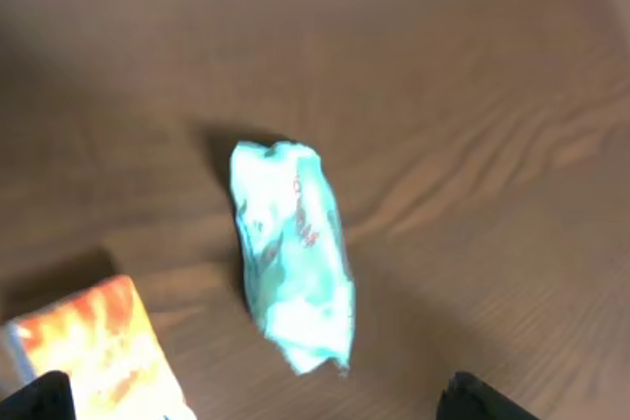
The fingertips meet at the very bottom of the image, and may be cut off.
Are the gripper and the teal foil packet @ (300, 287) aligned to within 0.04 metres? Reply YES or NO.

NO.

The orange packet @ (85, 337) sits on which side of the fingers, left or right?

Left.

How far does the TCP still need to travel forward to reach the level of the teal foil packet @ (300, 287)?

0.142 metres.

I want to know how far the orange packet @ (85, 337) is from the camera.

0.202 metres.

